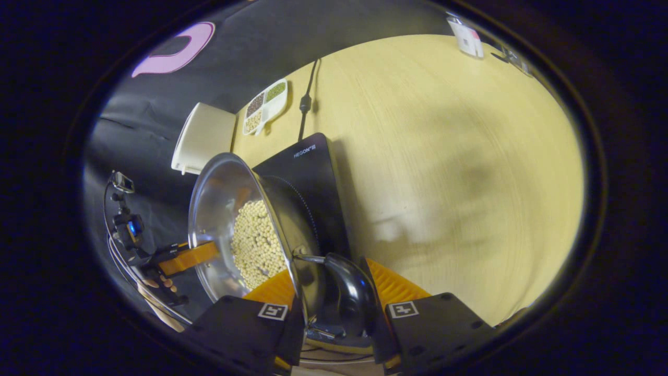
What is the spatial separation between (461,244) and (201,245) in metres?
0.402

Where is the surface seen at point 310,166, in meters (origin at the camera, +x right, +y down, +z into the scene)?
(-0.029, -0.035, 0.199)

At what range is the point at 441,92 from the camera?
0.538 feet

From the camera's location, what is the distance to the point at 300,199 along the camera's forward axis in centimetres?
19.8

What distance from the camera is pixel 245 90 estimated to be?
35.6 centimetres

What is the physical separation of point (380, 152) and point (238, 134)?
414 mm

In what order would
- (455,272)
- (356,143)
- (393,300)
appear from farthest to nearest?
(356,143) > (455,272) > (393,300)

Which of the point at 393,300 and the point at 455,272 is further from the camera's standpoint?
the point at 455,272

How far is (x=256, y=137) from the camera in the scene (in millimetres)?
351

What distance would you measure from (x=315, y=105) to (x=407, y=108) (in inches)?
6.54

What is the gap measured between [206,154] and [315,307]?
44.6cm

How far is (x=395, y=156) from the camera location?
0.196m

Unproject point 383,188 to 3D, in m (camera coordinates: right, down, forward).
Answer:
(0.060, -0.005, 0.201)

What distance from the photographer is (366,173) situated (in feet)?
0.703

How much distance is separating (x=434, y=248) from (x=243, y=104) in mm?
626

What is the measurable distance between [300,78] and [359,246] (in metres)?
0.417

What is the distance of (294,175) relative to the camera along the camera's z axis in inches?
8.25

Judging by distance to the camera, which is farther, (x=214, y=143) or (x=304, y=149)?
(x=214, y=143)

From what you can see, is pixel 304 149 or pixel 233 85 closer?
pixel 304 149

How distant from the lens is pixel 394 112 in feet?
0.656

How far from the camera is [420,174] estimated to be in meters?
0.179

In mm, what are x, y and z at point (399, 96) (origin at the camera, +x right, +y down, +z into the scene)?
(95, -159, 197)

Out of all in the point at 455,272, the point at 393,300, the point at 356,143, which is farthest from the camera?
the point at 356,143
